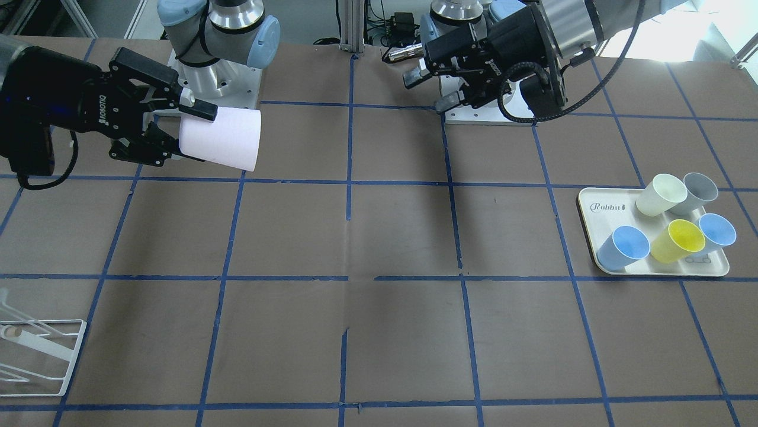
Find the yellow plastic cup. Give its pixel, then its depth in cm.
(683, 238), 88.0 cm
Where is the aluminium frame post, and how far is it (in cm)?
(352, 11), 109.0 cm
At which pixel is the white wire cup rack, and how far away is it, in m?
(36, 357), 0.744 m
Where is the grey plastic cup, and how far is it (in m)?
(700, 190), 0.937 m
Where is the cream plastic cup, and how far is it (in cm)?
(665, 191), 93.8 cm
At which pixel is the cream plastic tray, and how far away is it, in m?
(603, 211), 0.959 m
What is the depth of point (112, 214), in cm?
90.2
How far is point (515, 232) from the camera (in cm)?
92.3
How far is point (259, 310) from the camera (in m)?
0.81
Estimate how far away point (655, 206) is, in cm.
91.5
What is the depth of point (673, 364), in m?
0.80
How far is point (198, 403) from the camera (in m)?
0.72
